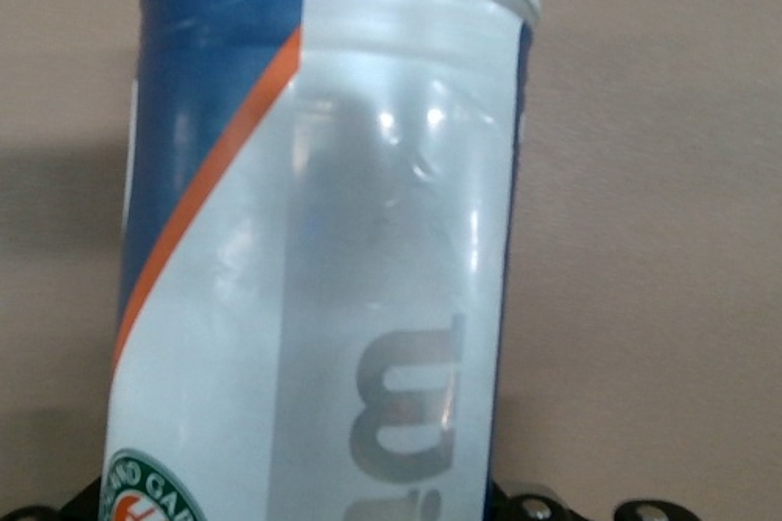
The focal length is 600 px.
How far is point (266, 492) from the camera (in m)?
0.085
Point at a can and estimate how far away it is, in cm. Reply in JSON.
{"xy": [323, 278], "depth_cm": 8.5}
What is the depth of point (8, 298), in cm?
15.7
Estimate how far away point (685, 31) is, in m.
0.159
